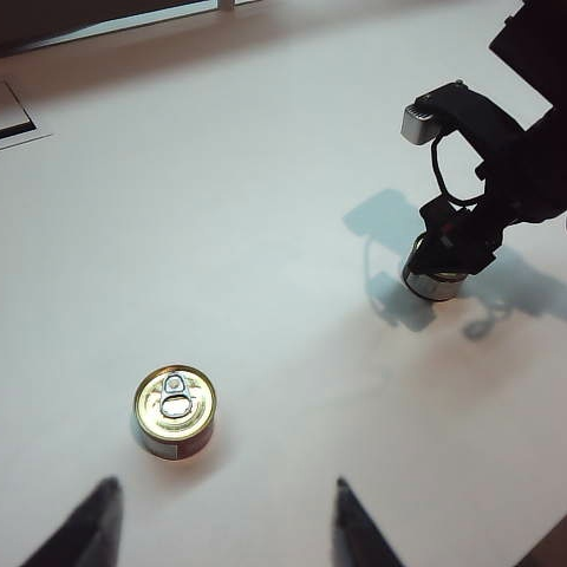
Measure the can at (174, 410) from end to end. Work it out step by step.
Real size ≈ 6.4 cm
Edges: (174, 365), (174, 460)
Size in the image = 460 − 365 = 95 px
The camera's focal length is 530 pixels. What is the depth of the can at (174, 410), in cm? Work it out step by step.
Distance = focal length × real size ÷ size in the image = 530 × 6.4 ÷ 95 = 35.7 cm
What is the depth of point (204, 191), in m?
0.53
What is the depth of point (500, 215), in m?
0.39
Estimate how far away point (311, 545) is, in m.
0.35
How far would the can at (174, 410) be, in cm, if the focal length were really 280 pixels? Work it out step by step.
Distance = focal length × real size ÷ size in the image = 280 × 6.4 ÷ 95 = 18.9 cm
